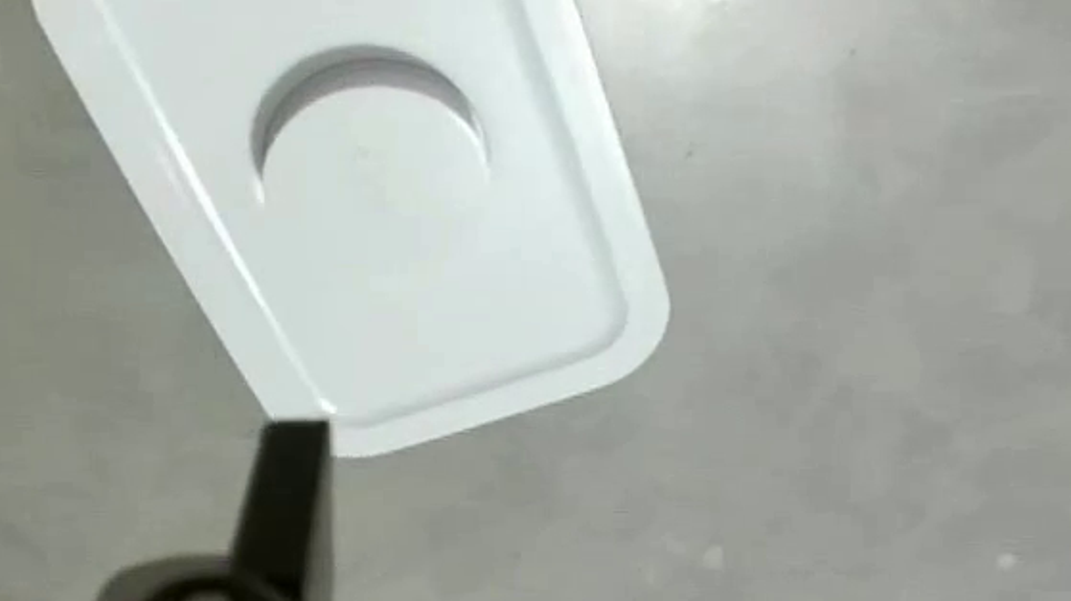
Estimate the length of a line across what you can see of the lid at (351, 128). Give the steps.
Physical size ≈ 10.5 cm
Edge pixels: (147, 206), (586, 40)
Size in the image = sqrt((586 - 147)^2 + (206 - 40)^2) = 469 px
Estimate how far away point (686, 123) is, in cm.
34.9
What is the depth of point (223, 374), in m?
0.390
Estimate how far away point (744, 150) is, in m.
0.355
